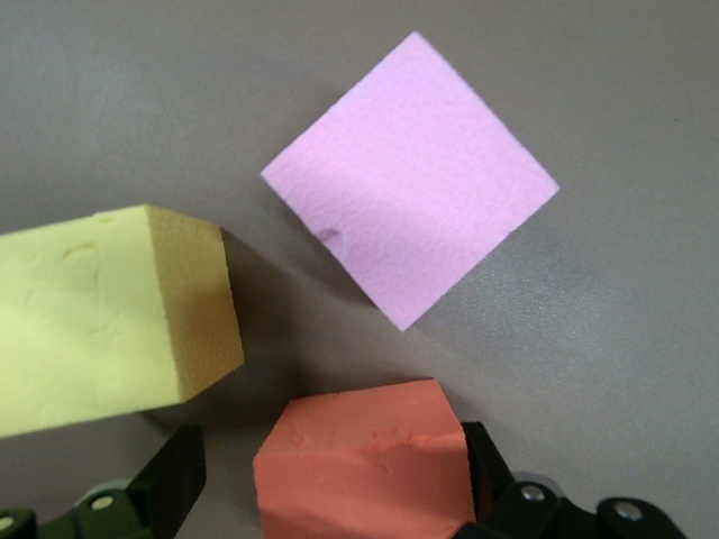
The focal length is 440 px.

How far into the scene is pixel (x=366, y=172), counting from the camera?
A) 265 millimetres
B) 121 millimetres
B

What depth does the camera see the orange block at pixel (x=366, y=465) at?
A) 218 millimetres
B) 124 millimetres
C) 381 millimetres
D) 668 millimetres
B

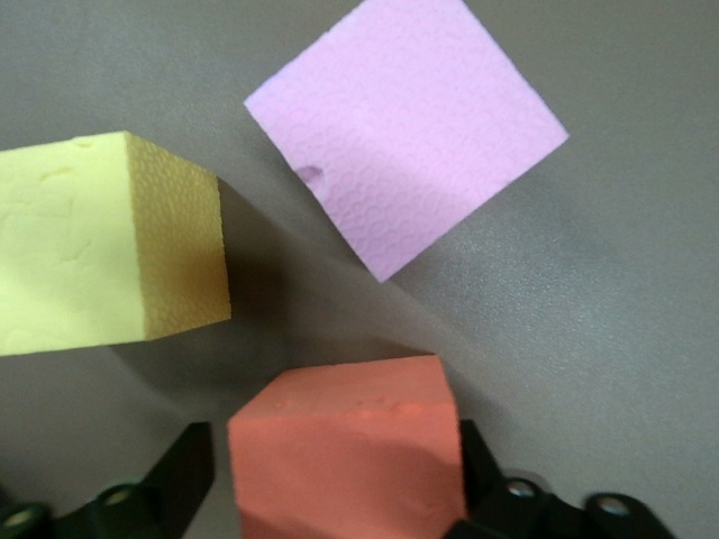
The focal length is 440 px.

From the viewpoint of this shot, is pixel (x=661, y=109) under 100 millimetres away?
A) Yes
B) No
B

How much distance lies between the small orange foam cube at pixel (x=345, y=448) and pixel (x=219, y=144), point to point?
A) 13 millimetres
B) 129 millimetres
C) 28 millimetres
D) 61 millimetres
B

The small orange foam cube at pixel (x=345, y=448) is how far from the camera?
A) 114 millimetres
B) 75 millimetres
A

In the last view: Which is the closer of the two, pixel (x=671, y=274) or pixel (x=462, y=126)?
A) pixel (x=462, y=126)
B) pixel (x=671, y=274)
A

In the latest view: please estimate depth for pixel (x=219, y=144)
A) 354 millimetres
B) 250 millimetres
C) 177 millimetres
C

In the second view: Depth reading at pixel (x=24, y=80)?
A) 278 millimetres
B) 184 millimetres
B

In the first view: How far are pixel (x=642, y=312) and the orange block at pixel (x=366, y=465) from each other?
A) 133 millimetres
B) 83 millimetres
A

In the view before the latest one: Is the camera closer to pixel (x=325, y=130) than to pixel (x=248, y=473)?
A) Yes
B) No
A

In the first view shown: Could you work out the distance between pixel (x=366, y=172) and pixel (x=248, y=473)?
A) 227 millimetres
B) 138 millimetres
B

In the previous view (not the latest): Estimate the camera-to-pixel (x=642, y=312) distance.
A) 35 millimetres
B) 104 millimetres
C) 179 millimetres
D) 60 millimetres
C

